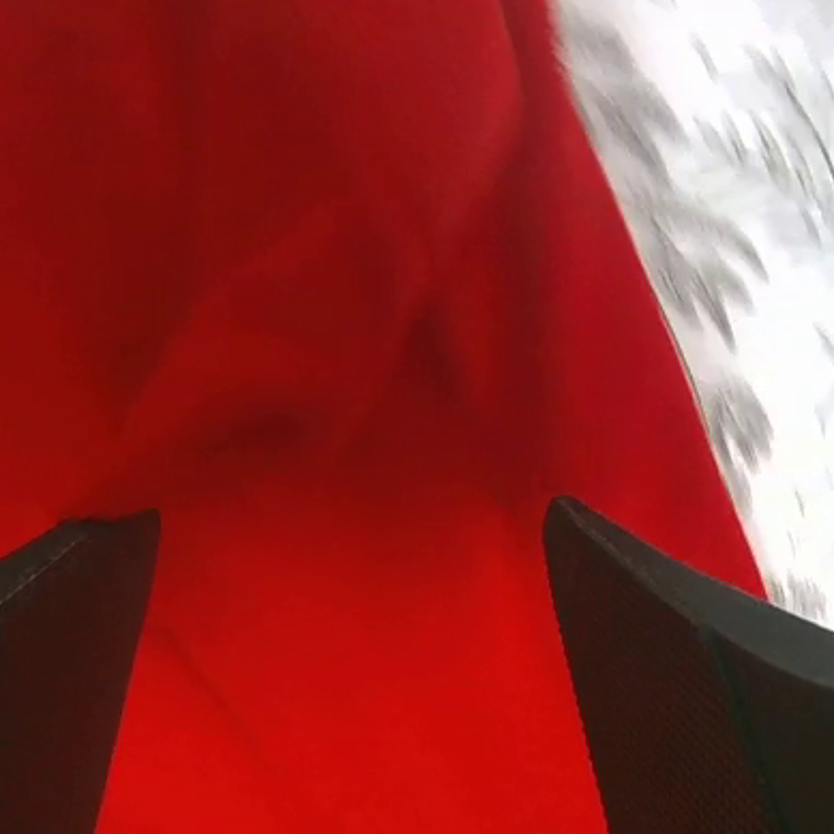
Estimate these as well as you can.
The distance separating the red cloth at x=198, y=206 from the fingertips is 58mm.
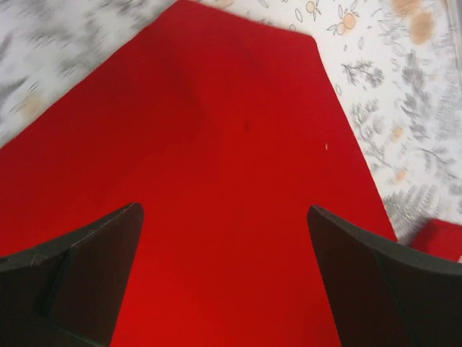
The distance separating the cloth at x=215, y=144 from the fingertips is 111mm.
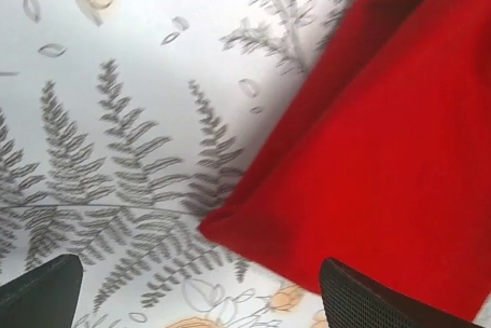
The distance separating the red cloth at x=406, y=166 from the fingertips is 101mm.
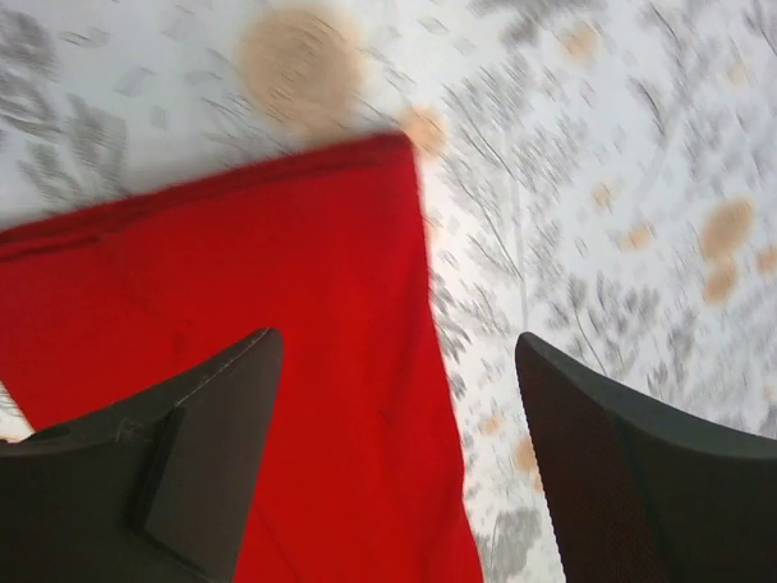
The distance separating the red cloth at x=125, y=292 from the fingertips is 120mm.
